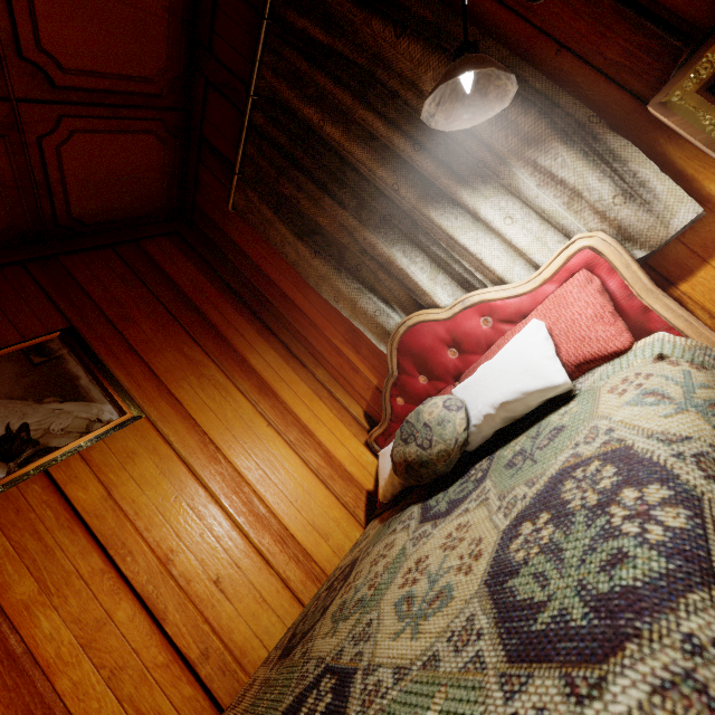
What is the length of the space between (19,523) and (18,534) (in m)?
0.04

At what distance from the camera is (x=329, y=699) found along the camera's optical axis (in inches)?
27.0

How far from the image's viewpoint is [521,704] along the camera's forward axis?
1.28 feet

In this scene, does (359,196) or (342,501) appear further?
(342,501)

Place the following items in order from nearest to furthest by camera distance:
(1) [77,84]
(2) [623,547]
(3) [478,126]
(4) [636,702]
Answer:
(4) [636,702], (2) [623,547], (3) [478,126], (1) [77,84]

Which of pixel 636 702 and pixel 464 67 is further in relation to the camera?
pixel 464 67

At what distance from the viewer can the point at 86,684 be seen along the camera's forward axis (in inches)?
47.0

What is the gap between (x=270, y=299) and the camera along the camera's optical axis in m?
2.45

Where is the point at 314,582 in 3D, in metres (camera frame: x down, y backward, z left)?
(1.04, -1.65, 0.20)

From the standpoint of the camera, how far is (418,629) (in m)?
0.67

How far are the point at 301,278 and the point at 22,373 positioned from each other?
1.42 metres

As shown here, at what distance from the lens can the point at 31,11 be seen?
55.7 inches

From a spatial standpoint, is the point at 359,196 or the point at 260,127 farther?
the point at 260,127

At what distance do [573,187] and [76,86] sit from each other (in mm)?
2202

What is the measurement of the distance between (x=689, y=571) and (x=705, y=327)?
94 centimetres

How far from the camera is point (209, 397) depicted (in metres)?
1.96

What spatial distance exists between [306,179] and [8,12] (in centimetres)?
124

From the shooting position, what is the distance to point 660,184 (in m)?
1.01

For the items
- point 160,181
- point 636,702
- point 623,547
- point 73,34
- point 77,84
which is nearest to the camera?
point 636,702

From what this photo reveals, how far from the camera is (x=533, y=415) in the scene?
3.46 feet

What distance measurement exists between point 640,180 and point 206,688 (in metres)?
2.21

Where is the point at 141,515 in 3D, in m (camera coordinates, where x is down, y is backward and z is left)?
(0.67, -1.52, 0.92)

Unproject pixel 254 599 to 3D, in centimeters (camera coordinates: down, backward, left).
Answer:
(103, -152, 44)
